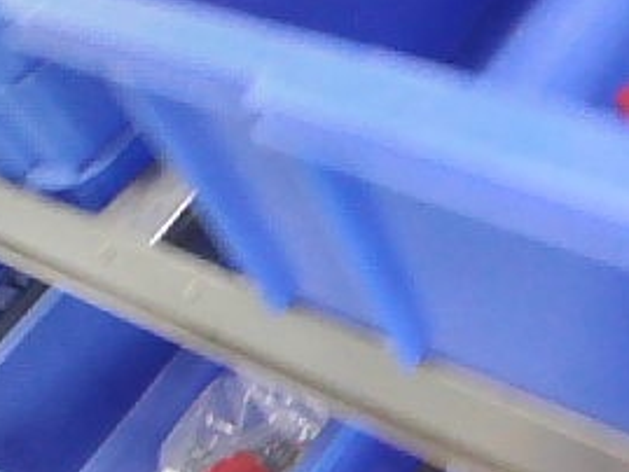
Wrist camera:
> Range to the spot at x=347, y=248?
approximately 401 mm
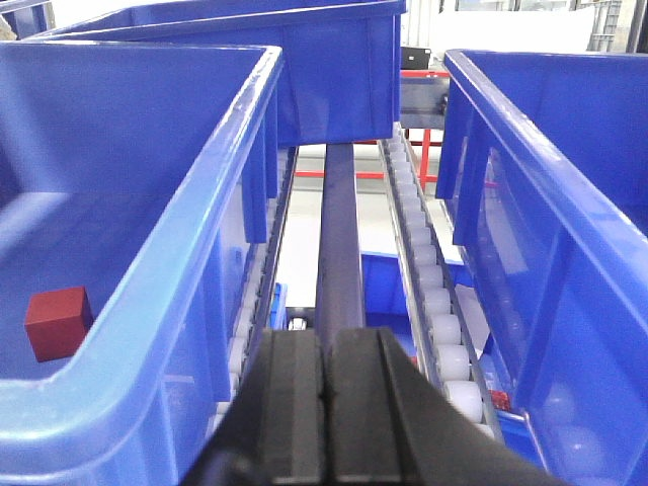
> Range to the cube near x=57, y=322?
approximately 342 mm
